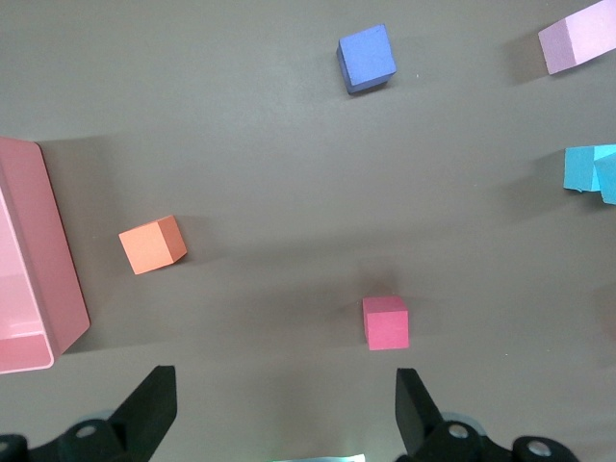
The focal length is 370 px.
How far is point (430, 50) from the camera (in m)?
0.514
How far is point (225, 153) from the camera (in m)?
0.547
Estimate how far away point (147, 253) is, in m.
0.519
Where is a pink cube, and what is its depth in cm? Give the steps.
Location: (386, 313)
Endpoints: (384, 297), (387, 349)
Span in the image = sqrt((387 - 384)^2 + (349 - 297)^2) = 52 px
Real span ≈ 7.7 cm
Depth = focal length * real span / span in the image = 370 * 7.7 / 52 = 54.8 cm
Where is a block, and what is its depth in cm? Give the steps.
Location: (367, 62)
Endpoints: (357, 32), (375, 84)
Span in the image = sqrt((375 - 357)^2 + (84 - 32)^2) = 55 px
Real span ≈ 6.5 cm
Depth = focal length * real span / span in the image = 370 * 6.5 / 55 = 43.7 cm
